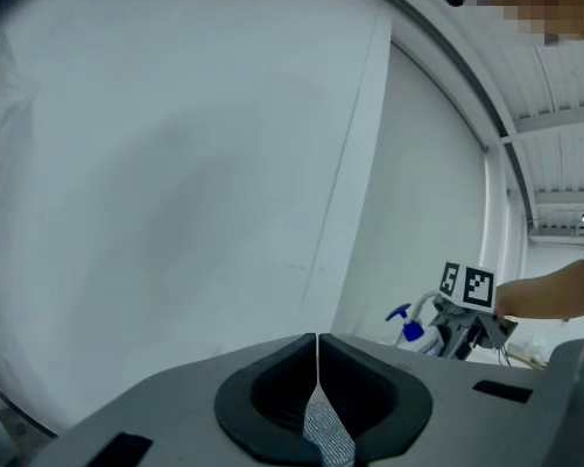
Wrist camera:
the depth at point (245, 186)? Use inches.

13.8 inches, roughly.

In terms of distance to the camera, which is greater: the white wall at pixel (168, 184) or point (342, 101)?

It would be point (342, 101).

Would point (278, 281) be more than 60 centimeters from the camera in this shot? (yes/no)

No.

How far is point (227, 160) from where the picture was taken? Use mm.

It's about 341 millimeters away.

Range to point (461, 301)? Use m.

I'd say 0.163 meters.

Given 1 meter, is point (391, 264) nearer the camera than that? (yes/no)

Yes.

